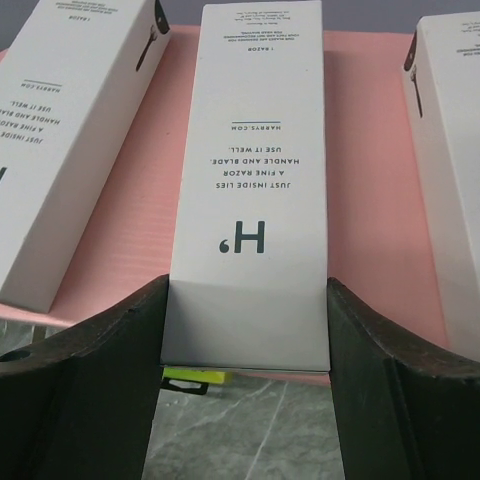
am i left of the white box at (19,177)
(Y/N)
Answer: N.
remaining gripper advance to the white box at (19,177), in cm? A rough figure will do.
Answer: 4
